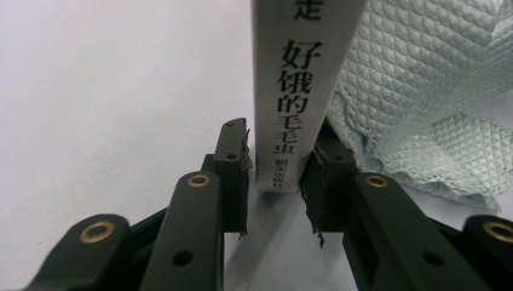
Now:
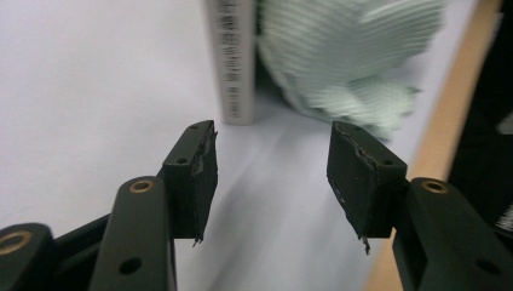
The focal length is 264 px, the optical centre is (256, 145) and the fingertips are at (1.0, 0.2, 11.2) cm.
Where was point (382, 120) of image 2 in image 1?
[488, 186]
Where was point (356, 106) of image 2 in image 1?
[450, 166]
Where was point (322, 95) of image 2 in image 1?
[403, 153]
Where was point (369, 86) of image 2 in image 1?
[460, 131]
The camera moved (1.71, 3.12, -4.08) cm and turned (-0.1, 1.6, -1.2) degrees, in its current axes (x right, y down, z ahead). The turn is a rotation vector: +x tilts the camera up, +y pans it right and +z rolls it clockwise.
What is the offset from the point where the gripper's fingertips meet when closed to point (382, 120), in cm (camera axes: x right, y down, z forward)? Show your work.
Same point in image 1: (488, 186)
Lens distortion: small
With the camera's turn undone = (488, 186) rotated by (0.1, -1.6, 1.2) degrees = (474, 189)
Parallax in x = 474 - 382 = 92 px
Pixels from centre = 474 - 256 = 218 px
Depth = (focal length * move right - pixels from centre * move ahead) / parallax = (264 * 1.71 - 218 * (-4.08)) / 92 = (451.44 - (-889.44)) / 92 = 1340.88 / 92 = 14.6 cm
Right of the camera = (x - centre x) * depth / focal length = (382 - 256) * 14.6 / 264 = 7.0 cm
Down from the camera = (y - centre y) * depth / focal length = (120 - 145) * 14.6 / 264 = -1.4 cm
From the fingertips = (right, down, depth) - fingertips = (7.0, -1.4, 14.6) - (1.0, 0.2, 11.2) = (6.0, -1.6, 3.4) cm
Between the fingers? no
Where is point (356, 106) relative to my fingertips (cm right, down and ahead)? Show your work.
Same point in image 1: (450, 166)
Lens distortion: small
With the camera's turn undone = (450, 166) rotated by (0.1, -1.6, 1.2) degrees = (438, 169)
Parallax in x = 438 - 356 = 82 px
Pixels from centre = 438 - 256 = 182 px
Depth = (focal length * move right - pixels from centre * move ahead) / parallax = (264 * 1.71 - 182 * (-4.08)) / 82 = (451.44 - (-742.56)) / 82 = 1194 / 82 = 14.6 cm
Right of the camera = (x - centre x) * depth / focal length = (356 - 256) * 14.6 / 264 = 5.5 cm
Down from the camera = (y - centre y) * depth / focal length = (106 - 145) * 14.6 / 264 = -2.2 cm
From the fingertips = (right, down, depth) - fingertips = (5.5, -2.2, 14.6) - (1.0, 0.2, 11.2) = (4.5, -2.4, 3.4) cm
Between the fingers? no
